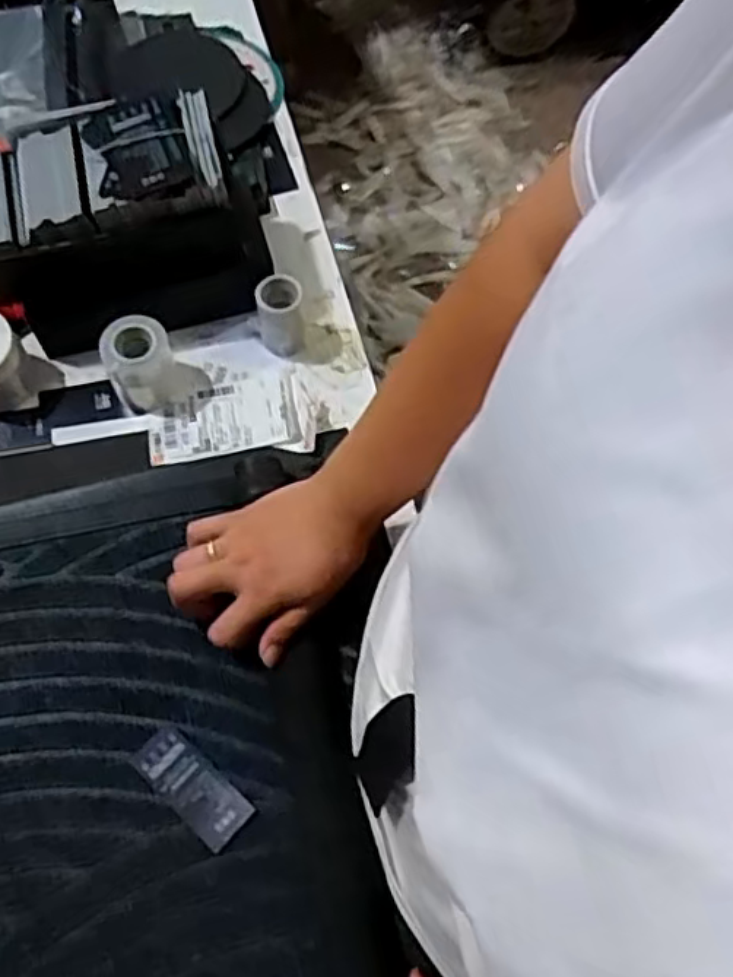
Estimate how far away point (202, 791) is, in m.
0.593
